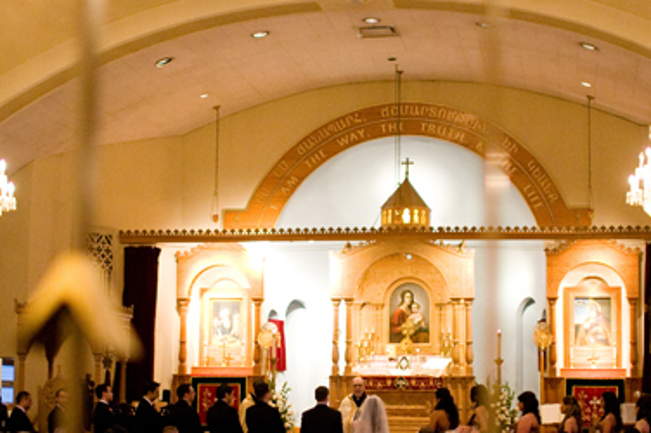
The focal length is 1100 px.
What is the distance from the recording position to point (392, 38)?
15670mm

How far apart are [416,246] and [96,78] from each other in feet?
56.8

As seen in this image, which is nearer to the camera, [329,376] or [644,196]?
[644,196]

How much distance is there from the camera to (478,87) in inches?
715

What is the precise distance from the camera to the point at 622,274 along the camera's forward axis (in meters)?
16.9

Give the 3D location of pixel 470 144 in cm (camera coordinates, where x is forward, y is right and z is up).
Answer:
(1793, 236, 117)

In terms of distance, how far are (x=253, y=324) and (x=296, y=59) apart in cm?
453

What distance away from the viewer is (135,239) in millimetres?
17201

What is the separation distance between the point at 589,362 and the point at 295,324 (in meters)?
5.16

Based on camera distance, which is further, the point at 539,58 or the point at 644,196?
the point at 539,58

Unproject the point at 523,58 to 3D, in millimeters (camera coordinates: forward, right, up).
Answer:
(15689, 2818, 2246)

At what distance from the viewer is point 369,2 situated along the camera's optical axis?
1354 cm

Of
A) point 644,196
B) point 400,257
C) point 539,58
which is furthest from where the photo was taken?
point 400,257

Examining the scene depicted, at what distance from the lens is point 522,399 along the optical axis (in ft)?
32.1

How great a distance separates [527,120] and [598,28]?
475 centimetres

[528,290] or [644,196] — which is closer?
[644,196]

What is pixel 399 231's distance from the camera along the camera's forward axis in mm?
15789

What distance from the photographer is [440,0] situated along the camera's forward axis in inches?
516

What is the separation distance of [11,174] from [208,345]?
173 inches

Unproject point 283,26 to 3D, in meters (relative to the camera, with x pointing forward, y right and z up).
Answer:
(14.74, -0.56, 2.52)

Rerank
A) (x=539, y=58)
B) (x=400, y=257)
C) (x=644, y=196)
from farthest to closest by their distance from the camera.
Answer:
(x=400, y=257)
(x=539, y=58)
(x=644, y=196)

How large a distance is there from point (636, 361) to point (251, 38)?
7.46 meters

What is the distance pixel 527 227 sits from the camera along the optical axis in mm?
16634
